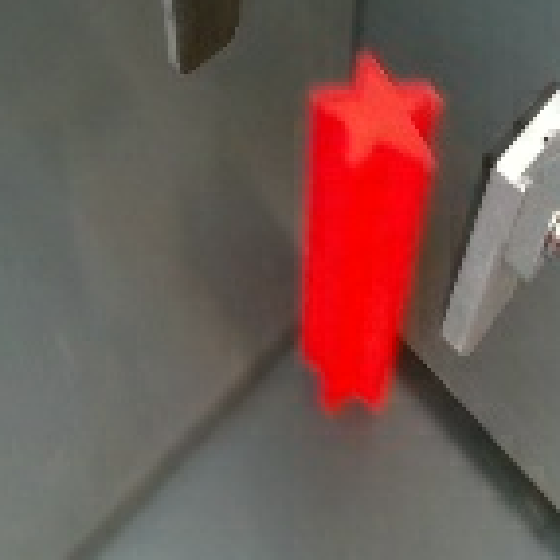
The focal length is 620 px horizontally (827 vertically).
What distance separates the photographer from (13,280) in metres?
0.191

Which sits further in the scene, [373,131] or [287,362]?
[287,362]

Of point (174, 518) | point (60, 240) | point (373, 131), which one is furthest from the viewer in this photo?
point (174, 518)

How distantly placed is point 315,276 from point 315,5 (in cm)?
9.0

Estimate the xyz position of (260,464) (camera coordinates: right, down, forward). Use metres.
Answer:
(-0.007, 0.051, 0.228)

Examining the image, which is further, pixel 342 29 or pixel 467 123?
pixel 342 29

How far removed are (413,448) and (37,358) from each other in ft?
0.446

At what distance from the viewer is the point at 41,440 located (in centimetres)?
19.7

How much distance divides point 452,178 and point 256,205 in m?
0.075

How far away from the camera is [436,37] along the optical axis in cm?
23.9

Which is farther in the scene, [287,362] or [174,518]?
[287,362]

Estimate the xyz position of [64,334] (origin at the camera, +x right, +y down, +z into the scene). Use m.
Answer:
(-0.070, 0.013, 0.200)

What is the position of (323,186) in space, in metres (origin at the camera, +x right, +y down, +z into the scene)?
(0.013, -0.021, 0.182)

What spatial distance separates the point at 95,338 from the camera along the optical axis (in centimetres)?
20.5

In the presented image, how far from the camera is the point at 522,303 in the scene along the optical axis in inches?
8.56

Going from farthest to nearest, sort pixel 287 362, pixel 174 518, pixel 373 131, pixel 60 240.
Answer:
pixel 287 362 > pixel 174 518 > pixel 60 240 > pixel 373 131

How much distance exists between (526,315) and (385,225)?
7.2cm

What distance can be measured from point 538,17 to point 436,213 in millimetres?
63

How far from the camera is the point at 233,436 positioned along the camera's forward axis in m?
0.233

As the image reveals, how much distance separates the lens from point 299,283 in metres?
0.245

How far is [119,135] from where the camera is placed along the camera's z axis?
20.6 cm

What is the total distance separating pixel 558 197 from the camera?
0.334 feet
